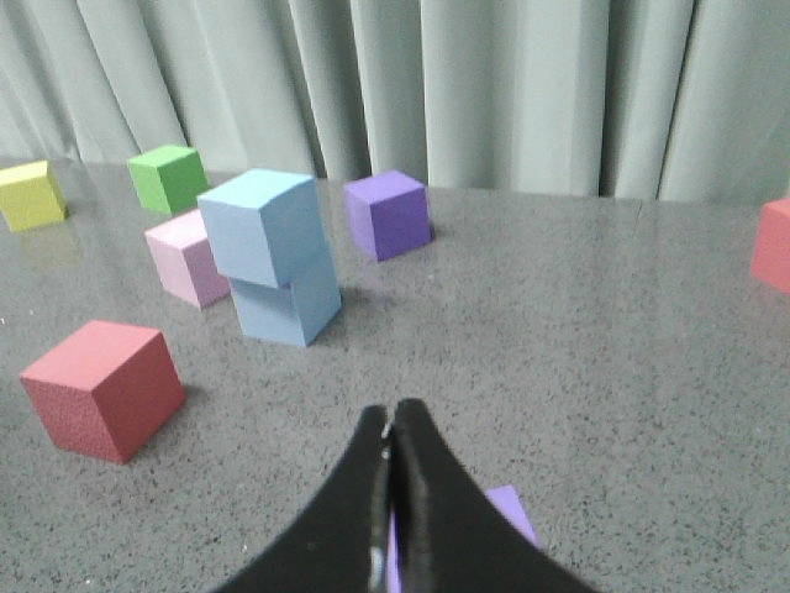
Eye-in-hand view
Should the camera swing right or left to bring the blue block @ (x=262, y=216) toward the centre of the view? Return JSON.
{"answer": "left"}
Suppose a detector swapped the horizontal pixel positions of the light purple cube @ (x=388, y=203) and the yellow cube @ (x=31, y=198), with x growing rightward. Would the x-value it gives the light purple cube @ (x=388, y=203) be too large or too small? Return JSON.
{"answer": "too small"}
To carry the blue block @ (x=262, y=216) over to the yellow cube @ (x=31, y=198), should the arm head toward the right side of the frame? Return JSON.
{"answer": "no"}
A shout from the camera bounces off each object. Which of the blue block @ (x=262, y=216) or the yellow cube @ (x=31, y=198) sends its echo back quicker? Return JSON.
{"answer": "the blue block"}
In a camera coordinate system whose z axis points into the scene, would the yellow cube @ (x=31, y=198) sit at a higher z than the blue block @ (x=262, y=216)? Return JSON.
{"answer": "yes"}
